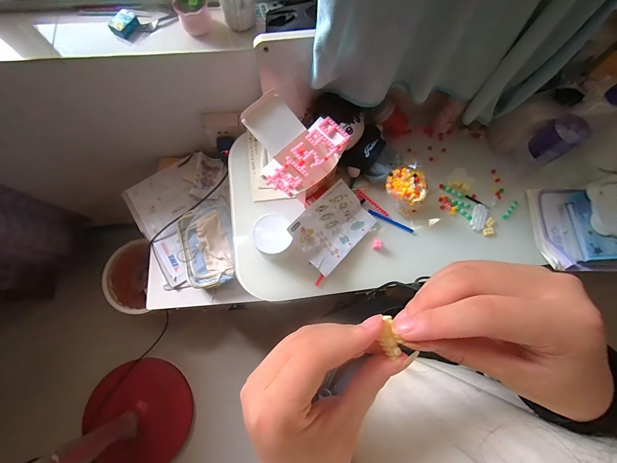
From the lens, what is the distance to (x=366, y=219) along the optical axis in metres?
0.593

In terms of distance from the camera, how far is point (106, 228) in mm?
1249

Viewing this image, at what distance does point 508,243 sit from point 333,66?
50.3 centimetres

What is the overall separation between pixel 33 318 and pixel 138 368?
0.528m

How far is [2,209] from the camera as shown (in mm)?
888

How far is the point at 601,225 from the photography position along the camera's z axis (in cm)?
55.9

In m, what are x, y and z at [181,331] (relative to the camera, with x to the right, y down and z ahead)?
(-0.535, 0.424, 1.198)

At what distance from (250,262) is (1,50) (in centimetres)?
76.4

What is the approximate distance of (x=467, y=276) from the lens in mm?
156

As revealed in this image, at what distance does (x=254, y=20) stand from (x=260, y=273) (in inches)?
18.68

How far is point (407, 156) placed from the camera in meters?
0.670

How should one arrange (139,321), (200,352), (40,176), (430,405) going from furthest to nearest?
(139,321) → (200,352) → (40,176) → (430,405)

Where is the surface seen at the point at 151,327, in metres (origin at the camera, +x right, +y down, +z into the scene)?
(-0.778, 0.474, 1.402)

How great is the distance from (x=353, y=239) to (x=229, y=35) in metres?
0.458

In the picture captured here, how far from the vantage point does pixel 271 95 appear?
53.8 centimetres

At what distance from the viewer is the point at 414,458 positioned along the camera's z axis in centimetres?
19.2

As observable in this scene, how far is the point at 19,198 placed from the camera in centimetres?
95.0

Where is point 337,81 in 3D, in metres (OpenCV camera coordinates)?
(0.055, -0.284, 0.535)

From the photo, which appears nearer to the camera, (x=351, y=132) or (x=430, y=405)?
(x=430, y=405)

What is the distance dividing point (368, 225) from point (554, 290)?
1.469ft

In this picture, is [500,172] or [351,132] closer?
[351,132]

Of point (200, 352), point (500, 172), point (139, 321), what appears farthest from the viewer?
point (139, 321)

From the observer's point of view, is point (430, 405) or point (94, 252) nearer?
point (430, 405)
